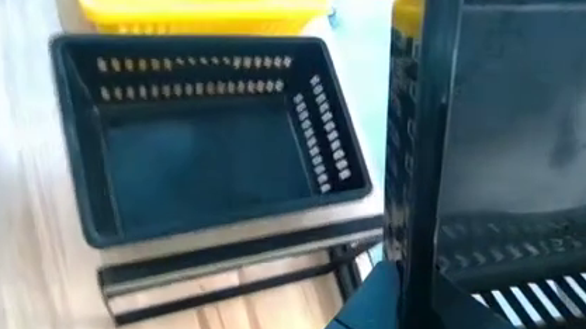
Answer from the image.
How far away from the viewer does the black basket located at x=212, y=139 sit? 0.311 meters
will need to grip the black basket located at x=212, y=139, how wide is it 0.160 meters
